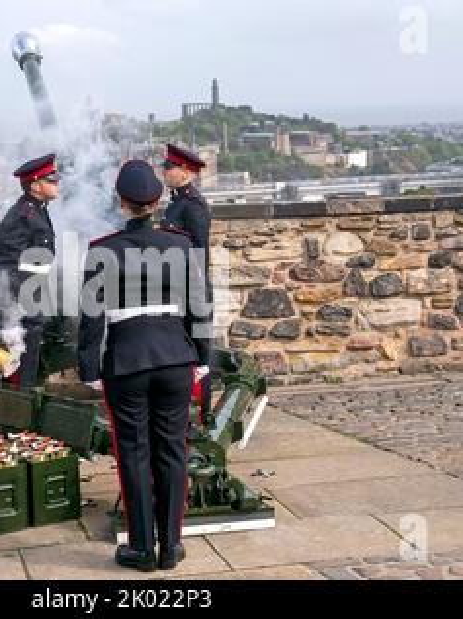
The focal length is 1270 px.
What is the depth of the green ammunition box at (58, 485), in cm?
639.5
